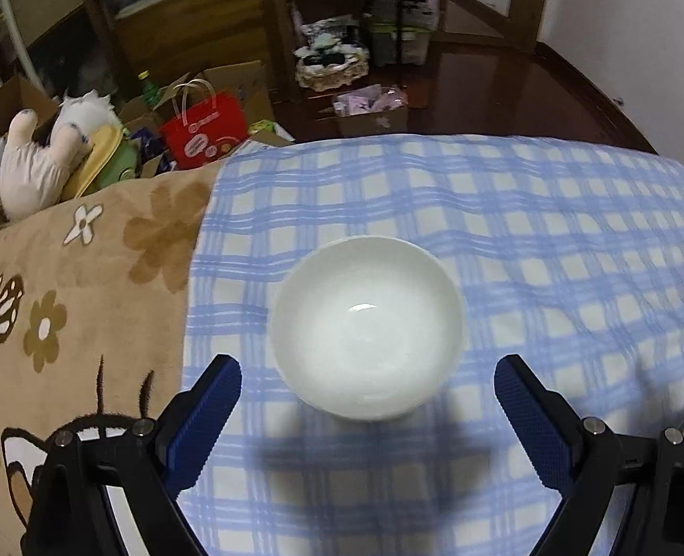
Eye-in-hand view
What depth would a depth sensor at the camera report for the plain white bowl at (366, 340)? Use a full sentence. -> The distance between the lens and the plain white bowl at (366, 340) is 10.4 in.
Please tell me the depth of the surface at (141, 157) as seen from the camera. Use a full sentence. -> In this image, the depth of the surface at (141, 157) is roughly 28.2 in.
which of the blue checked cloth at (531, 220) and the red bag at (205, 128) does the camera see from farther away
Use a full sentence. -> Of the blue checked cloth at (531, 220) and the red bag at (205, 128), the one sitting further away is the red bag.
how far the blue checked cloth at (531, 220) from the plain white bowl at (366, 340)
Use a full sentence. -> The distance of the blue checked cloth at (531, 220) from the plain white bowl at (366, 340) is about 8.5 in.
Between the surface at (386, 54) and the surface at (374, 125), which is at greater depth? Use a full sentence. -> Of the pair the surface at (386, 54) and the surface at (374, 125), the one farther out is the surface at (386, 54).
